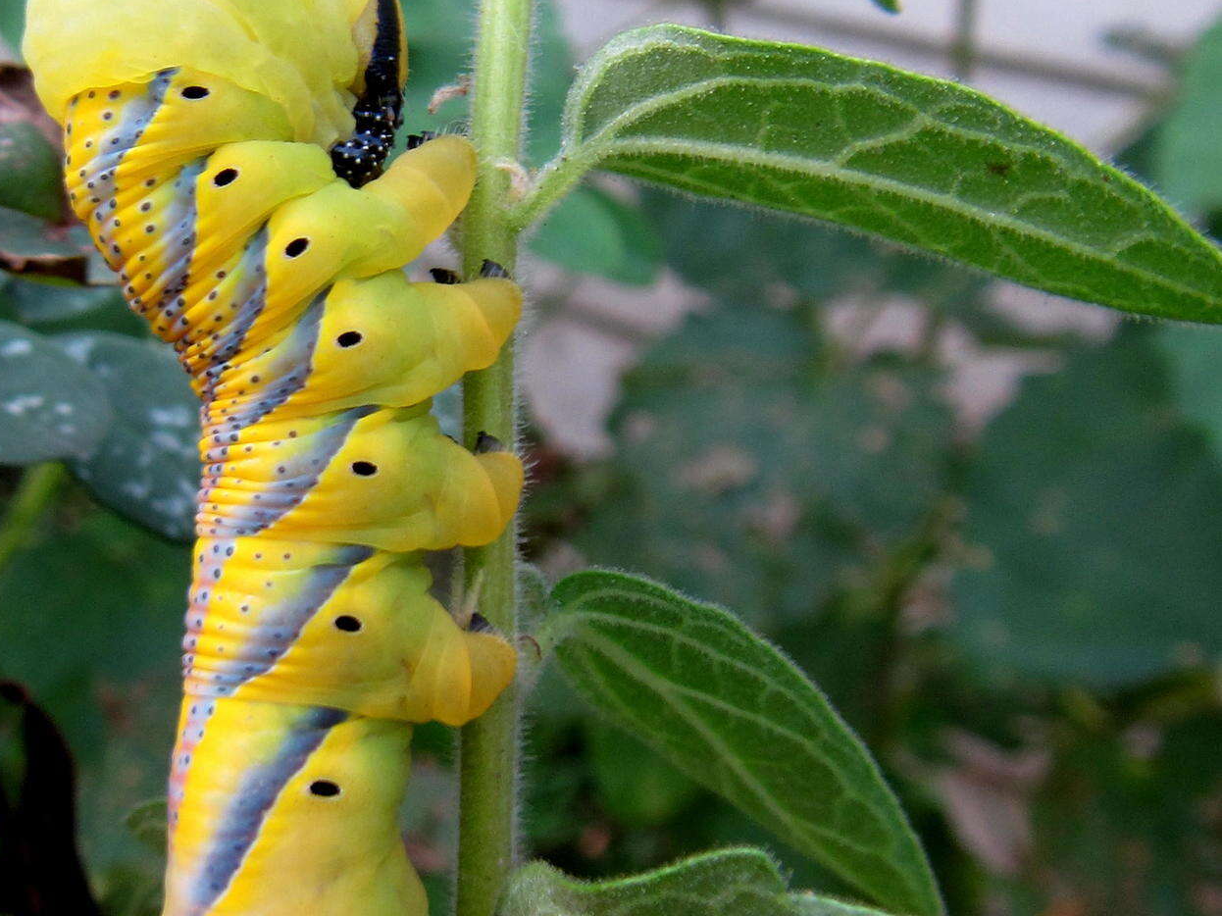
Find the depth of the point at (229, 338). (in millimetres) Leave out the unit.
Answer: 171
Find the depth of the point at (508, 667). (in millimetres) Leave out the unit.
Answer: 146
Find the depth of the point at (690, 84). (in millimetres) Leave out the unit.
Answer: 133
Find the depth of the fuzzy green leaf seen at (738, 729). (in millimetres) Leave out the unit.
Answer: 147
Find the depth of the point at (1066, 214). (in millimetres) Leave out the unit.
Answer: 125
